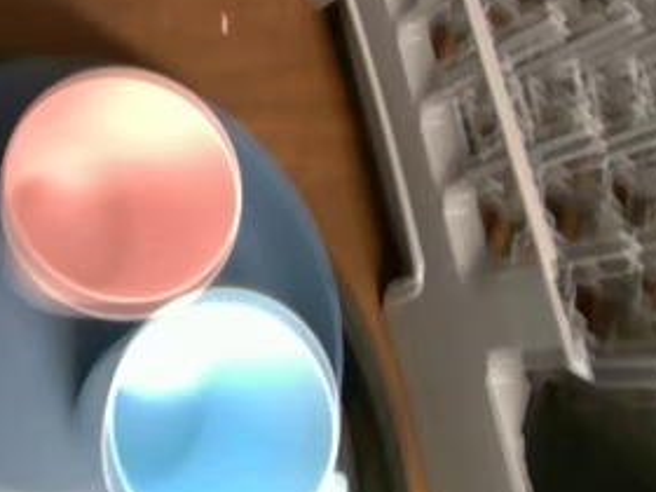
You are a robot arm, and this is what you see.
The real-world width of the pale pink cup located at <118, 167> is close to 8 cm.
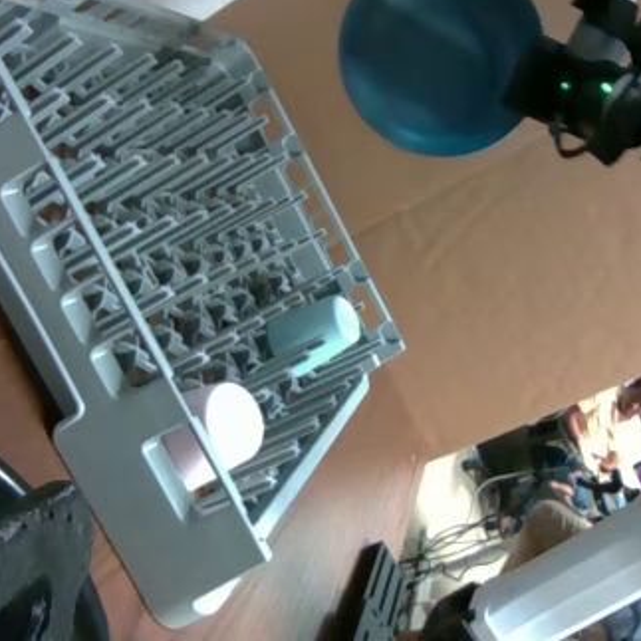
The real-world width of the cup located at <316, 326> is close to 7 cm.
